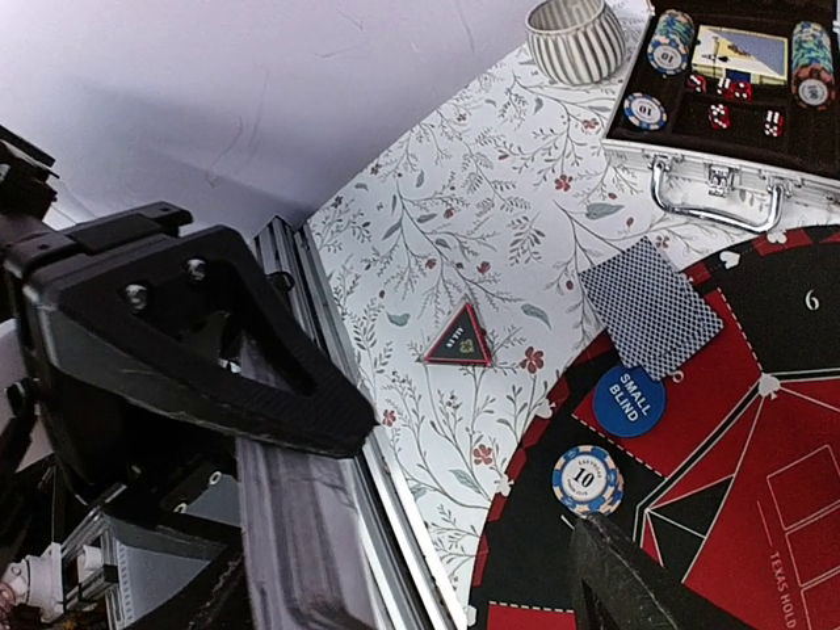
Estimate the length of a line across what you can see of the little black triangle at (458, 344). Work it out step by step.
Actual span ≈ 4.5 cm
Edge pixels: (458, 311), (458, 364)
Span in the image = 364 − 311 = 53 px
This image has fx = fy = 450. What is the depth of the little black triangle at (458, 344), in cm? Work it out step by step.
Depth = focal length × actual span / span in the image = 450 × 4.5 / 53 = 38.2 cm
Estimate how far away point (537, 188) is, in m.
0.383
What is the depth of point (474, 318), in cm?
35.9
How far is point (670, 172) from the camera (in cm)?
30.4
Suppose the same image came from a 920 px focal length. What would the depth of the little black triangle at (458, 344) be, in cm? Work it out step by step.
Depth = focal length × actual span / span in the image = 920 × 4.5 / 53 = 78.1 cm
